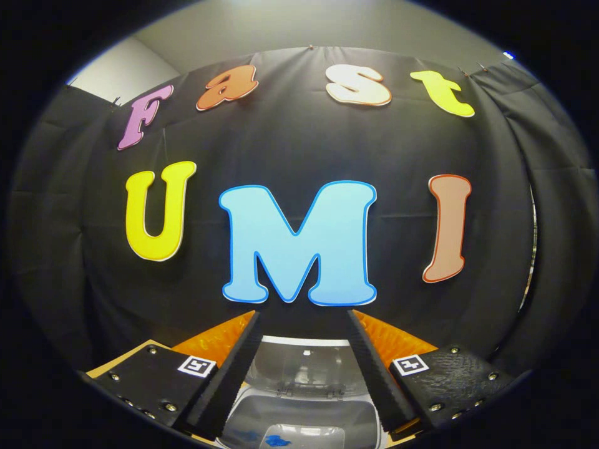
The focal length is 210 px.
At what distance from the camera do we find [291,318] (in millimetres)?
391

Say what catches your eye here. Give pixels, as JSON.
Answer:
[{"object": "bin", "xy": [301, 424]}]

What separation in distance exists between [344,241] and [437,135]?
391 mm

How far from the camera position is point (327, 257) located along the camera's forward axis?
367 millimetres

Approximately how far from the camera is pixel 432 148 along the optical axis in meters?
0.36

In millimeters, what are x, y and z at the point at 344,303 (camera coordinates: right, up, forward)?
(92, -182, 367)

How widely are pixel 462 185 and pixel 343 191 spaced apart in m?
0.31

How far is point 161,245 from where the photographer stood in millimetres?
418

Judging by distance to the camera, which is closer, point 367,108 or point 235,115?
point 367,108

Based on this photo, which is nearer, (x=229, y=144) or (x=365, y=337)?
(x=365, y=337)

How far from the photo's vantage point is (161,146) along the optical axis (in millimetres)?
447

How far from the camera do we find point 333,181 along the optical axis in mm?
382

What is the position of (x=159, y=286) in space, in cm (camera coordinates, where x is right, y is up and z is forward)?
(-40.7, -19.8, 44.1)

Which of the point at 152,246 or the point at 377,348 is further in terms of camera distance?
the point at 152,246

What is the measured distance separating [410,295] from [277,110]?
0.59 m

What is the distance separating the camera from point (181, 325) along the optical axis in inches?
17.31

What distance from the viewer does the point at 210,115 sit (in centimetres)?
43.6

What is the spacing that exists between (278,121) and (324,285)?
0.43 meters
